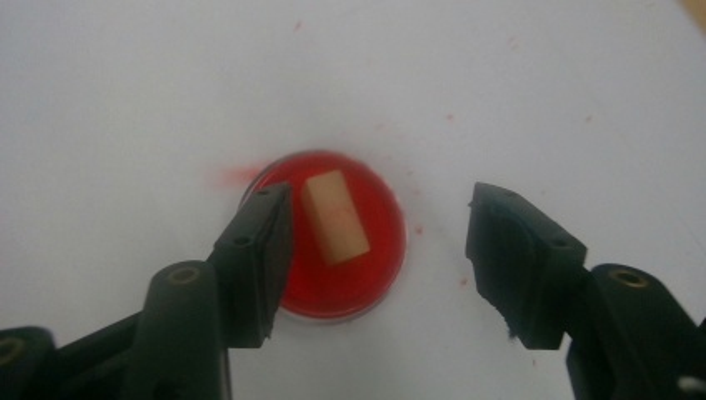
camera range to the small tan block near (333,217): 13.7 cm
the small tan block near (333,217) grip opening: 1.7 cm
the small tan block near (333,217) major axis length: 3.4 cm
